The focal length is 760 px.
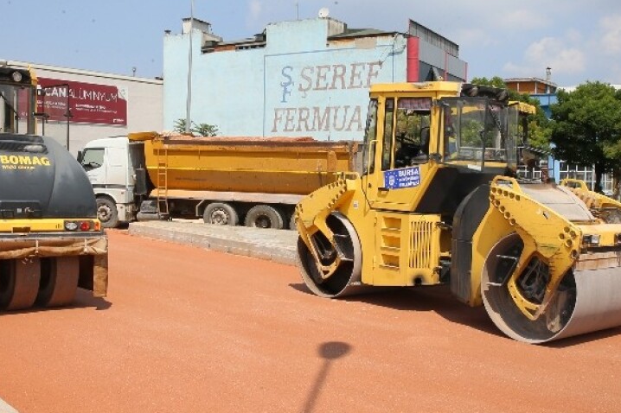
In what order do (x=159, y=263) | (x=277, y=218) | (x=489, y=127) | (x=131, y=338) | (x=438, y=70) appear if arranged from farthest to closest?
(x=438, y=70) → (x=277, y=218) → (x=159, y=263) → (x=489, y=127) → (x=131, y=338)

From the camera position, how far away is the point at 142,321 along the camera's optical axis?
8176mm

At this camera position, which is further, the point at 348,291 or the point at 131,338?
the point at 348,291

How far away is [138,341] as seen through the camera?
7.27 metres

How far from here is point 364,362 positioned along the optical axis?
6809 millimetres

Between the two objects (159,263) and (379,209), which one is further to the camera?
(159,263)

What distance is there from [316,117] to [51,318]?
2772cm

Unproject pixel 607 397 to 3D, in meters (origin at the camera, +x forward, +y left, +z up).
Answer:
(5.97, -2.27, -1.47)

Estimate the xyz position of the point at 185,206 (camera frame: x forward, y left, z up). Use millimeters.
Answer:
(20469, 3391, 12)

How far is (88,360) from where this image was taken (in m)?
6.51

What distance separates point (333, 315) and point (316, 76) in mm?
26851

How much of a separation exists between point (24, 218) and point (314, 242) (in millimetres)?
4007

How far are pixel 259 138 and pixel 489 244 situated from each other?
10.9 metres

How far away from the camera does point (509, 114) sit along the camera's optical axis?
9.67 m

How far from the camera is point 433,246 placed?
9.12 m

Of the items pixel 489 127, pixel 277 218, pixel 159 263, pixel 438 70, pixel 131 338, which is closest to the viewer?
pixel 131 338

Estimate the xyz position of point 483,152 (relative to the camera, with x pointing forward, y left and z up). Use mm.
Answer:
(9336, -2070, 650)

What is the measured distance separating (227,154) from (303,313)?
10.5 m

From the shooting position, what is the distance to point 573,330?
7.46 m

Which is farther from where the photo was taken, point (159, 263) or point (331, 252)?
point (159, 263)

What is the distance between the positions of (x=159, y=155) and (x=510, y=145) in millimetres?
12306

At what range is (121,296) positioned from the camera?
9.64m

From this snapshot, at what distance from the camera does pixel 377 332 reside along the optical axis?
8.13m
